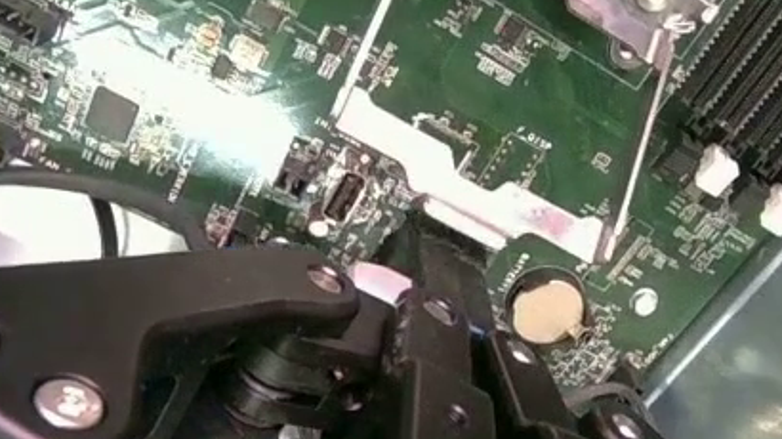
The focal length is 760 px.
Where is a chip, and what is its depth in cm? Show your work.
Location: (109, 115)
Endpoints: (90, 106), (133, 127)
Size in pixels = √((133 − 90)² + (127 − 106)²) = 48 px
Real size ≈ 1.1 cm
Distance = focal length × real size ÷ size in pixels = 760 × 1.1 ÷ 48 = 17.4 cm
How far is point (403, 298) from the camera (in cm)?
12.6
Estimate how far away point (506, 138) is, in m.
0.186
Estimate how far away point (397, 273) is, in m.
0.147
